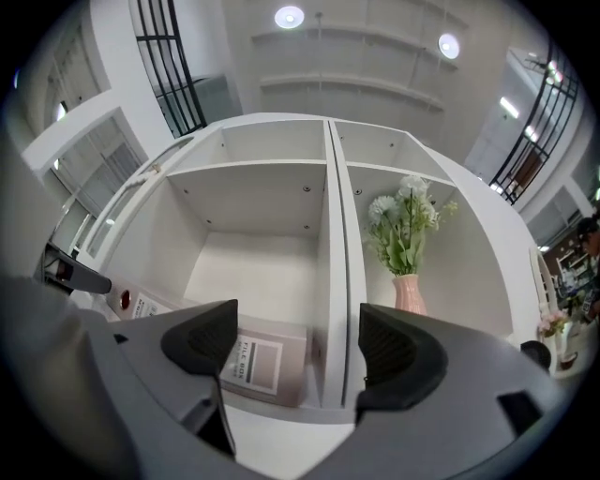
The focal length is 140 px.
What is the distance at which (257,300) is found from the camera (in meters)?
0.34

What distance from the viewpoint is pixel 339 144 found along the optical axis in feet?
0.89

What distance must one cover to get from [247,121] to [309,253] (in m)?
1.94

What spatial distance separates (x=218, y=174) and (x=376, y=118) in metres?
4.08

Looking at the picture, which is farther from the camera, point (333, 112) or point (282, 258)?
point (333, 112)

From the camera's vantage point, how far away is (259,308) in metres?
0.33

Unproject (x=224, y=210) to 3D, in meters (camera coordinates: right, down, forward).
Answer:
(-0.210, -0.077, 0.365)

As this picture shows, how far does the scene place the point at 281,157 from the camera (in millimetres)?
533

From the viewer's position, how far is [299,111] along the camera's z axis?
107.19 inches

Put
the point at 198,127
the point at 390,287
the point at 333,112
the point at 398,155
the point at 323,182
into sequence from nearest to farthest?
the point at 323,182 → the point at 390,287 → the point at 398,155 → the point at 198,127 → the point at 333,112

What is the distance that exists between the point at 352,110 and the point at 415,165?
3.60 metres

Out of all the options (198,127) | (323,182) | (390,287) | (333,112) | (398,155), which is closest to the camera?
(323,182)

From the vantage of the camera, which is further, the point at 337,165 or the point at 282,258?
the point at 282,258

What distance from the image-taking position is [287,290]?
357 mm

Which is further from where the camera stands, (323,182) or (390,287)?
(390,287)

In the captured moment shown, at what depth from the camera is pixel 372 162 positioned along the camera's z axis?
1.594ft

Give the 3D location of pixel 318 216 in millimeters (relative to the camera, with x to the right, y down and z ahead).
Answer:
(46, -54, 345)

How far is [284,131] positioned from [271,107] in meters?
3.64

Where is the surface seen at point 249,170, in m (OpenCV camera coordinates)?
(-0.098, -0.133, 0.254)

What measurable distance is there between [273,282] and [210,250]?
0.25m

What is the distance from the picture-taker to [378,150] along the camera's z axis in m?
0.44

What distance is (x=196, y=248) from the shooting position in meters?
0.41

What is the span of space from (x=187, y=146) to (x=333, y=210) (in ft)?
1.66
